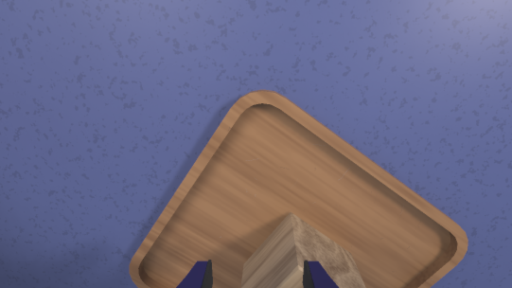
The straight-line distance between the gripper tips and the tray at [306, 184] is 3 inches.
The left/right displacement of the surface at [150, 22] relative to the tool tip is 2 inches left.
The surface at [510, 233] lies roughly 7 inches from the fingertips.
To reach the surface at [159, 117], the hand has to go left.
